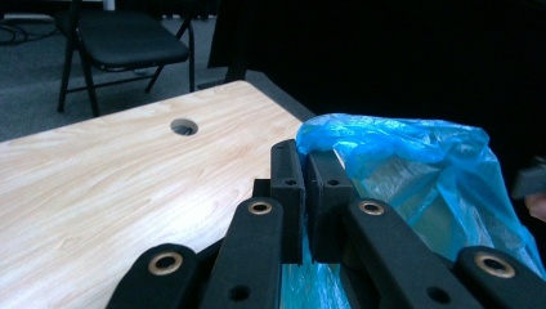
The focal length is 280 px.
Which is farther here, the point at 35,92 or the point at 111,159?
the point at 35,92

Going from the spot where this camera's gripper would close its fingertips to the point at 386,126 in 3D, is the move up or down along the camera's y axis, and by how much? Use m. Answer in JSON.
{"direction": "up", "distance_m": 0.019}

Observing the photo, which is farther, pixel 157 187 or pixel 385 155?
pixel 157 187

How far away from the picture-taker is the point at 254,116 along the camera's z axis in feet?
2.01

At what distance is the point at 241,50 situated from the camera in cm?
149.5

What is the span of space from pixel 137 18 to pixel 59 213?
104.6cm

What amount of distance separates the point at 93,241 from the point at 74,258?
0.03 metres

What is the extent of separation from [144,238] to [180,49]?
0.89 meters

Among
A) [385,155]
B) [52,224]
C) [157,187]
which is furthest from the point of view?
[157,187]

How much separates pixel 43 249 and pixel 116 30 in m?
0.95

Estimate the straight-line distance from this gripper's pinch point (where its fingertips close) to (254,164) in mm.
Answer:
394

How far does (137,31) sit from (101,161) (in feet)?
2.75

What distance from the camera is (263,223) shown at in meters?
0.07

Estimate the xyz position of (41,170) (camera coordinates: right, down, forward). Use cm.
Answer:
(-30.6, 2.2, 36.8)

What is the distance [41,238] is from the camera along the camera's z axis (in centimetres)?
31.1

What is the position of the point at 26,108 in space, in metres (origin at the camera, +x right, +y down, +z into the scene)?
(-1.042, -0.193, 1.175)

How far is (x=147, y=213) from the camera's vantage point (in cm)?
37.2

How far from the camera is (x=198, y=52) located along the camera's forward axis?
1.92m

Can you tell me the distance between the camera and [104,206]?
0.36 metres

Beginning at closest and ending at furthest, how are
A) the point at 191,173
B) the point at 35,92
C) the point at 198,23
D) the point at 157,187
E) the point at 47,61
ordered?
the point at 157,187
the point at 191,173
the point at 35,92
the point at 47,61
the point at 198,23

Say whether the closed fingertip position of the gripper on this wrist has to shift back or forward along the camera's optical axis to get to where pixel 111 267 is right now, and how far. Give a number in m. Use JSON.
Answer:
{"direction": "forward", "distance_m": 0.200}

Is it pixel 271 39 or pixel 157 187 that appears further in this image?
pixel 271 39

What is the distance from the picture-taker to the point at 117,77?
4.605ft

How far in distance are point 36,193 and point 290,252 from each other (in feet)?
1.31

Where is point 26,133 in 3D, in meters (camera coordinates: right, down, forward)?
(-0.971, -0.083, 1.095)

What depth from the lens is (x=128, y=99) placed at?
138.5cm

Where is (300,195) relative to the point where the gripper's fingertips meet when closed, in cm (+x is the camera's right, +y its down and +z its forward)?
(-0.2, 0.5, -3.3)
